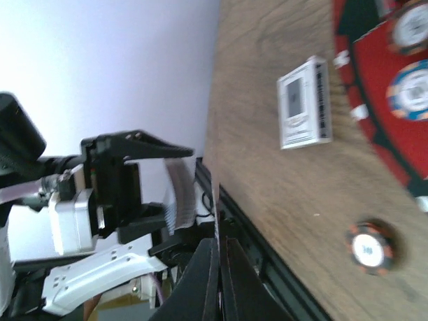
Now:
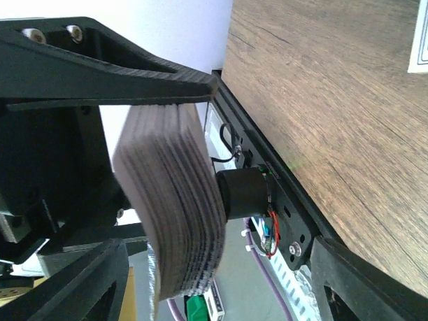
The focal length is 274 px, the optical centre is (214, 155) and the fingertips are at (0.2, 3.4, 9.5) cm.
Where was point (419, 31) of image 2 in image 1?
[282, 129]
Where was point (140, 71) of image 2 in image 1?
[165, 147]
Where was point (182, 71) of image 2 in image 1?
[180, 147]
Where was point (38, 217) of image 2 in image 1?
[111, 217]
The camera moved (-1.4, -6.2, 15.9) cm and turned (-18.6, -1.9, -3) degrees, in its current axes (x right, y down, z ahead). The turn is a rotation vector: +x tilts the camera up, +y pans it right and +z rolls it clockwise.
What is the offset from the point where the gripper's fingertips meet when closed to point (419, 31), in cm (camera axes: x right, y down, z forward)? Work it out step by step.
In image 1: (282, 129)
Lens distortion: small
With the camera's turn undone = (282, 129) rotated by (18.6, 1.9, 3) degrees = (302, 37)
Parallax in x = 302 - 419 = -117 px
Pixels from centre = 302 - 214 = 88 px
Depth = (focal length · move right - pixels from centre · move ahead) / parallax = (274 · (-1.4) - 88 · 15.9) / (-117) = (-383.6 - 1399.2) / (-117) = -1782.8 / (-117) = 15.2 cm
Right of the camera ≈ 11.5 cm
Down from the camera ≈ -7.0 cm
Offset = (right, down, depth) - fingertips = (11.5, -7.0, 15.2) - (0.2, 3.4, 9.5) = (11.3, -10.4, 5.7) cm
If I closed now, would that point be between the fingertips? no
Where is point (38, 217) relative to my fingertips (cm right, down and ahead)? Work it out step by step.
In image 1: (111, 217)
Lens distortion: small
With the camera's turn undone = (111, 217) rotated by (18.6, 1.9, 3) degrees = (122, 122)
Parallax in y = 122 - 217 = -95 px
Pixels from centre = 122 - 155 = -33 px
Depth = (focal length · move down - pixels from centre · move ahead) / parallax = (274 · (-6.2) - (-33) · 15.9) / (-95) = (-1698.8 - (-524.7)) / (-95) = -1174.1 / (-95) = 12.4 cm
Right of the camera = (x - centre x) · depth / focal length = (38 - 214) · 12.4 / 274 = -8.0 cm
Down from the camera = (y - centre y) · depth / focal length = (217 - 155) · 12.4 / 274 = 2.8 cm
Offset = (right, down, depth) - fingertips = (-8.0, 2.8, 12.4) - (0.2, 3.4, 9.5) = (-8.2, -0.6, 2.9) cm
If I closed now, would that point be between the fingertips? no
